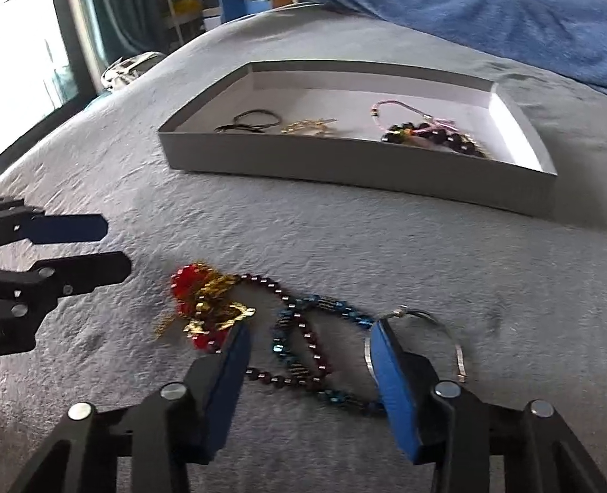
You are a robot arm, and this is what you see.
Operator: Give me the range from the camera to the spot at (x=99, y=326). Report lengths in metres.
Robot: Its depth is about 0.15 metres.
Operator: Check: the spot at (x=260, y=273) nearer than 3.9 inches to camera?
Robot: No
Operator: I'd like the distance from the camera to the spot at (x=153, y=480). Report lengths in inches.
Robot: Approximately 2 inches.
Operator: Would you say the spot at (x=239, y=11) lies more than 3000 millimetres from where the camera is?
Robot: No
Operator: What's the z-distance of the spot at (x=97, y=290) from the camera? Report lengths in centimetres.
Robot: Roughly 17 centimetres.
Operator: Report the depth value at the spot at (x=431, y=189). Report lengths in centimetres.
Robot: The camera is 20 centimetres from the spot at (x=431, y=189).
